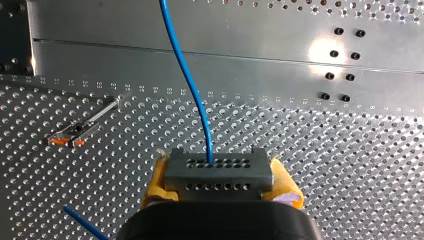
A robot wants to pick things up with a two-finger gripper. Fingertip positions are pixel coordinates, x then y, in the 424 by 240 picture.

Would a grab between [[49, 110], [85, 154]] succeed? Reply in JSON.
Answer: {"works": true}

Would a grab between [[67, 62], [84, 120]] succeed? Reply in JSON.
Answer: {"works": false, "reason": "misses"}

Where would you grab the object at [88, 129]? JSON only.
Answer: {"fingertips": [[49, 130], [98, 134]]}

